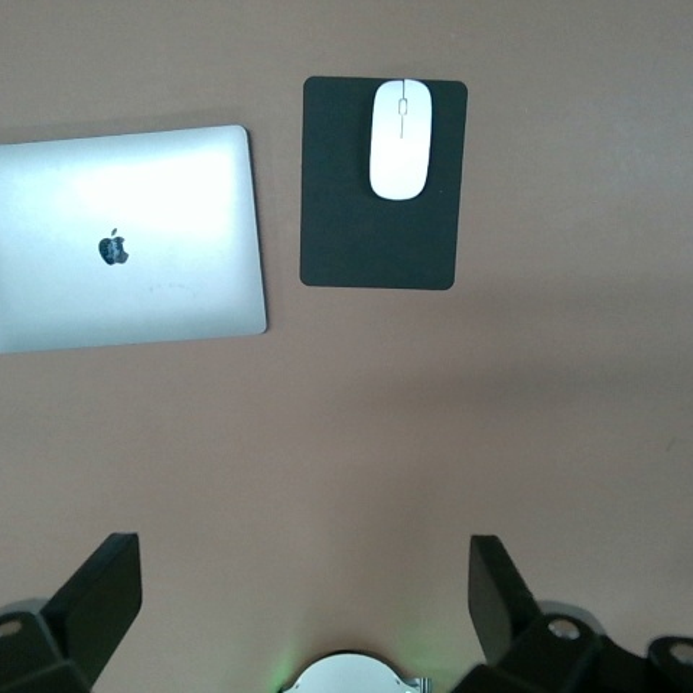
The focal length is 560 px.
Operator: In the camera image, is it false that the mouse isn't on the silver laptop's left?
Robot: no
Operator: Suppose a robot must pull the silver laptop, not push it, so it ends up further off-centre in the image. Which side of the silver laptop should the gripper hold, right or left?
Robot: left
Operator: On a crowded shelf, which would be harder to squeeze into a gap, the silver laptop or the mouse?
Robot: the silver laptop
